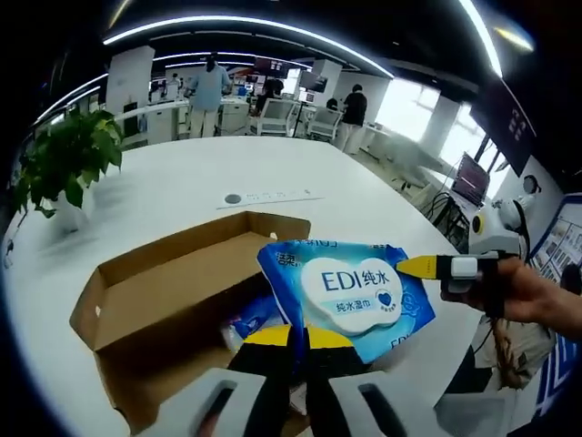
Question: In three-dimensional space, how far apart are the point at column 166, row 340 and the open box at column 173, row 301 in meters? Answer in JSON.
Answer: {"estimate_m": 0.06}

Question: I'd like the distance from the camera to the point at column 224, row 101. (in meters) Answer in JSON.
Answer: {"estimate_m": 2.16}

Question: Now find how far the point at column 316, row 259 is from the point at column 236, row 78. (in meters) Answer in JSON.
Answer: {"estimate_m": 6.15}

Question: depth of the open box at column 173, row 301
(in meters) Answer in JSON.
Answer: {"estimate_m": 0.16}

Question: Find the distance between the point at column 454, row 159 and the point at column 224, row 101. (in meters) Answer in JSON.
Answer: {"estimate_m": 4.43}

